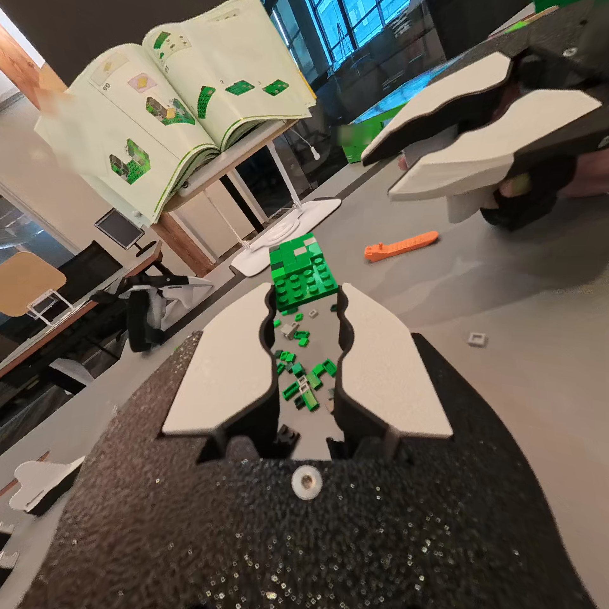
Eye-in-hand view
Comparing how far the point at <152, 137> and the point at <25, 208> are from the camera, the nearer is the point at <152, 137>.
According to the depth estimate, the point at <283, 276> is 145mm from the camera.
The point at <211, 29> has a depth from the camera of 375mm.
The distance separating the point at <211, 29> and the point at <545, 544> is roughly 584mm.
